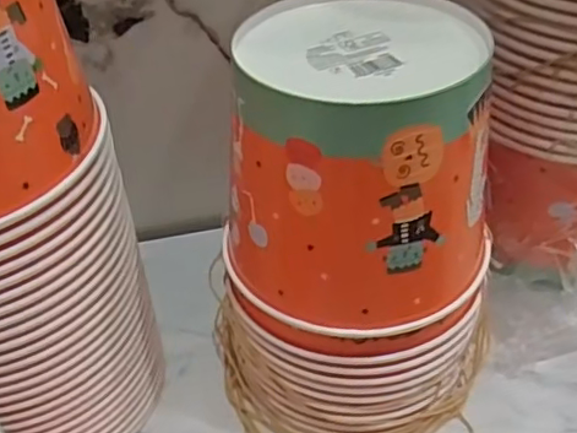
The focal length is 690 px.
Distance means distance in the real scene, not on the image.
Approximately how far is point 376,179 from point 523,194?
193 millimetres

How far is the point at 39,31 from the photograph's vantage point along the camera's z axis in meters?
0.302

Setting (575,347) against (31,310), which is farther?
(575,347)

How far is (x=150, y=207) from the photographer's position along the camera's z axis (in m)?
0.553

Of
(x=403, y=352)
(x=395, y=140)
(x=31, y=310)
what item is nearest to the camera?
(x=395, y=140)

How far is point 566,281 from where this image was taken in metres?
0.457

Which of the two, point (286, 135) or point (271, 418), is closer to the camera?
point (286, 135)

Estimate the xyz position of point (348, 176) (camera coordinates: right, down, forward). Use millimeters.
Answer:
(28, -19, 324)

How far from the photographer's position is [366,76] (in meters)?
0.343

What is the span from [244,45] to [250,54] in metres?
0.012

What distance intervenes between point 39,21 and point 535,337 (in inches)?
14.21

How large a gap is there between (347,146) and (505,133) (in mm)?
171

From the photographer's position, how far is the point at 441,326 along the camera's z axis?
1.315 ft

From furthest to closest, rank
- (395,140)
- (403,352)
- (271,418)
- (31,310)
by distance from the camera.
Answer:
(271,418)
(403,352)
(31,310)
(395,140)

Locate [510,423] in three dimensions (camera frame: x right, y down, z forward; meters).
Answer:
(0.144, 0.135, 0.447)

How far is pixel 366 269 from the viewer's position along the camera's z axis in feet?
1.156

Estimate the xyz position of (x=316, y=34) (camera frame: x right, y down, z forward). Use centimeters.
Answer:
(1.5, -10.0, 38.0)

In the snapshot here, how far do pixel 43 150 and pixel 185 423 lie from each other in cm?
22.4

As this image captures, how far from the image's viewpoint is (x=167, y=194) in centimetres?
55.1

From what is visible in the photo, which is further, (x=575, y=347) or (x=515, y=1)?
(x=575, y=347)

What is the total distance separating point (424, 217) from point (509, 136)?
0.137m

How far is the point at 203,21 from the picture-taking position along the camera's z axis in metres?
0.490

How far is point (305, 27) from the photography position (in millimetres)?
390
